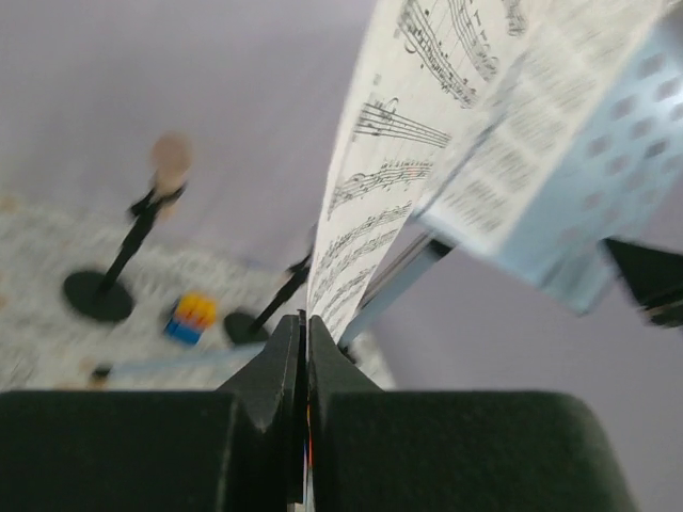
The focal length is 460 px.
Depth order question: does the spot at pixel 525,284 come after the spot at pixel 493,154 going away from the camera?
(1) No (2) Yes
(2) Yes
Depth order question: does the spot at pixel 1,208 come after the spot at pixel 576,102 going away from the camera?
(1) Yes (2) No
(1) Yes
How far are the spot at pixel 619,351 and the spot at pixel 310,164 from each other?
(1) 0.67 m (2) 1.40 m
(1) 0.67 m
Give the depth of the spot at pixel 649,465 relative to the camera.
(1) 0.79 m (2) 0.45 m (3) 0.26 m
(1) 0.79 m
What's the distance from my viewpoint to the spot at pixel 619,351?
(1) 1.44 m (2) 0.86 m
(2) 0.86 m
how far apart the spot at pixel 1,208 and the spot at pixel 525,284
(1) 0.62 m (2) 1.00 m
(2) 1.00 m
